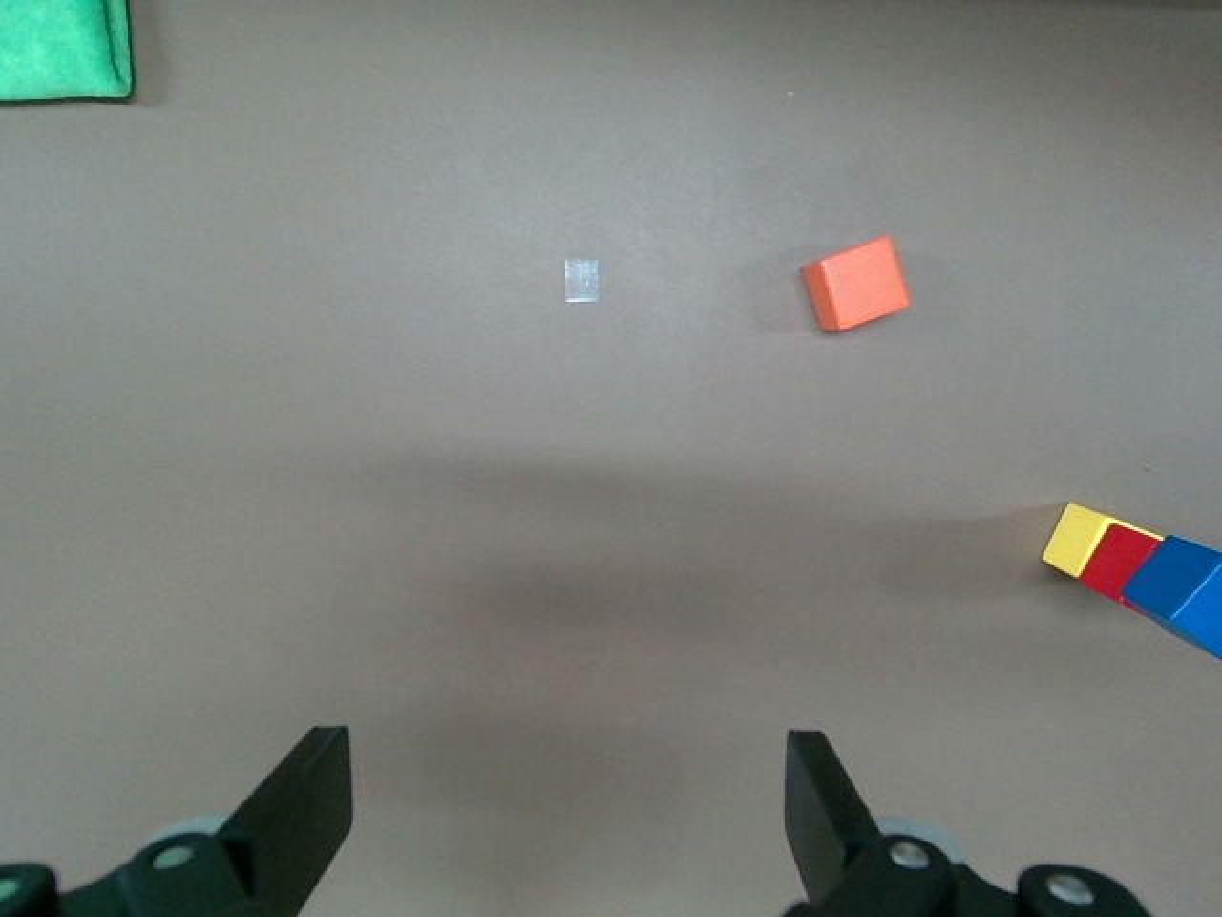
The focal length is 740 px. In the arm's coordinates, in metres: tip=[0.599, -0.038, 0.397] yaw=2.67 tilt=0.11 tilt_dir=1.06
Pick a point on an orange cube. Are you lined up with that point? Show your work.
Orange cube: pixel (854, 285)
Spot straight below the gripper: (605, 445)
Gap right in the picture ~ 0.171 m
Gap up in the picture ~ 0.112 m
Picture right, in the arm's axes = (cos(yaw), sin(yaw)) = (cos(2.67), sin(2.67)) = (-0.891, 0.454)
Picture up, in the arm's axes = (-sin(yaw), cos(yaw)) = (-0.454, -0.891)
Move = gap right * picture right + gap up * picture up = 0.171 * (-0.891, 0.454) + 0.112 * (-0.454, -0.891) = (-0.203, -0.022) m
New position = tip + move = (0.599, -0.038) + (-0.203, -0.022) = (0.396, -0.060) m
Distance to move = sqrt((-0.203)**2 + (-0.022)**2) = 0.204 m
Lined up (within 0.02 m)? 0.204 >= 0.02, so no
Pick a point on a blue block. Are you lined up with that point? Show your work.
Blue block: pixel (1173, 587)
Spot straight below the gripper: (605, 445)
Gap right in the picture ~ 0.342 m
Gap up in the picture ~ -0.072 m
Picture right, in the arm's axes = (cos(yaw), sin(yaw)) = (cos(2.67), sin(2.67)) = (-0.891, 0.454)
Picture up, in the arm's axes = (-sin(yaw), cos(yaw)) = (-0.454, -0.891)
Move = gap right * picture right + gap up * picture up = 0.342 * (-0.891, 0.454) + (-0.072) * (-0.454, -0.891) = (-0.272, 0.219) m
New position = tip + move = (0.599, -0.038) + (-0.272, 0.219) = (0.327, 0.181) m
Distance to move = sqrt((-0.272)**2 + 0.219**2) = 0.349 m
Lined up (within 0.02 m)? 0.349 >= 0.02, so no
